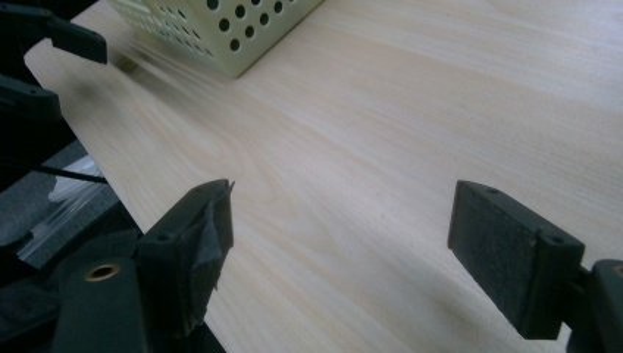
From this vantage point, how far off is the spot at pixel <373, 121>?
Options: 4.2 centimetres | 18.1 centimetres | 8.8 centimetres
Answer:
18.1 centimetres
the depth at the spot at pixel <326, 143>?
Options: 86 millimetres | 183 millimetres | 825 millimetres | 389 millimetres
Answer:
183 millimetres
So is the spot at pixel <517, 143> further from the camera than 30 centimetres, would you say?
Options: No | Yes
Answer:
No
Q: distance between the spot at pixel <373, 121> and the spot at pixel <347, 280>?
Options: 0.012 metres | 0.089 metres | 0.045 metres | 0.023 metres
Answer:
0.089 metres
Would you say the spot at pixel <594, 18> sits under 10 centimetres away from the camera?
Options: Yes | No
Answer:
No
